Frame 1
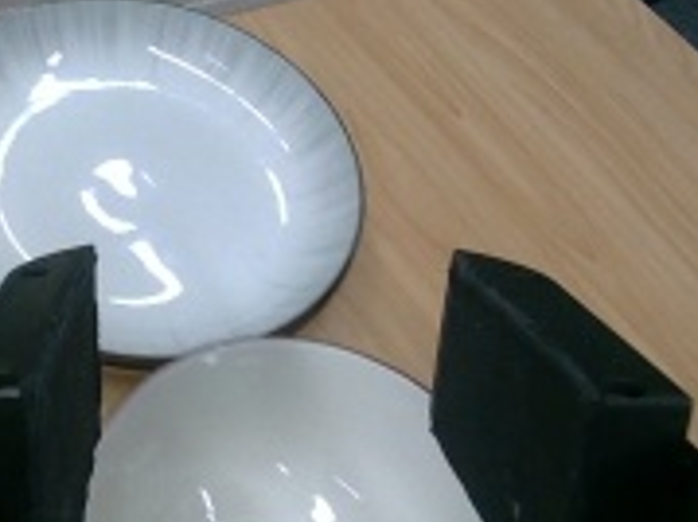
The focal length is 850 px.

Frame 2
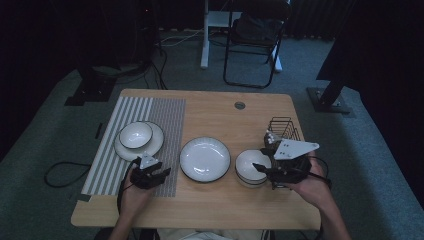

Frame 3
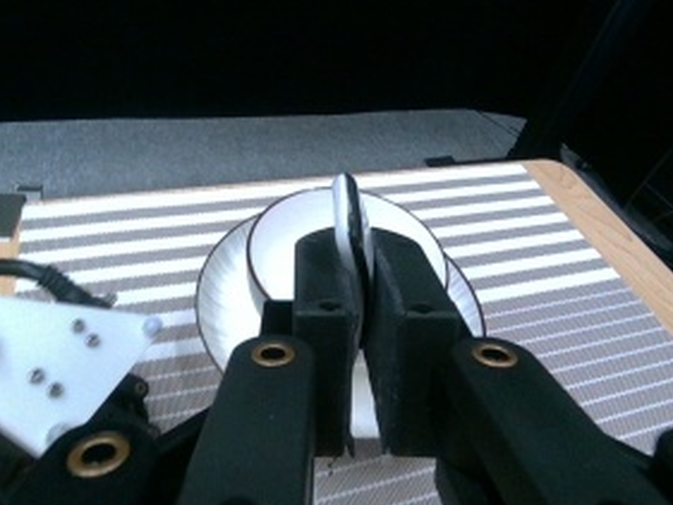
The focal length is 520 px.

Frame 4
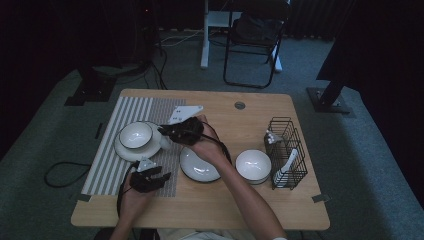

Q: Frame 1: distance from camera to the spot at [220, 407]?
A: That's 234mm.
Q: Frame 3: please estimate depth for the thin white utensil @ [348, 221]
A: I'd say 104mm.
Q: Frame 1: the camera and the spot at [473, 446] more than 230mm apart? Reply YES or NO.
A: NO
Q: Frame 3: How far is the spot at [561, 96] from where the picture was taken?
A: The spot at [561, 96] sits about 1310mm away.
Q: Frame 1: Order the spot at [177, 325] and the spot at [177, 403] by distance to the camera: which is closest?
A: The spot at [177, 403] sits closer.
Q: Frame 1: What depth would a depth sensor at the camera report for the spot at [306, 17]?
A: Roughly 461mm.
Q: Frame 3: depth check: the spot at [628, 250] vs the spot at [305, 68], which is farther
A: That's the spot at [305, 68].
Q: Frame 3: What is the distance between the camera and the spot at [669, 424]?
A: The camera is 349mm from the spot at [669, 424].
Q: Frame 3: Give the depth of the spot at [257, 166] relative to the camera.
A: That's 1393mm.
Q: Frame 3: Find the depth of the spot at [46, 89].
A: The camera is 1182mm from the spot at [46, 89].
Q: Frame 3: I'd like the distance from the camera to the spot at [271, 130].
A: I'd estimate 1512mm.
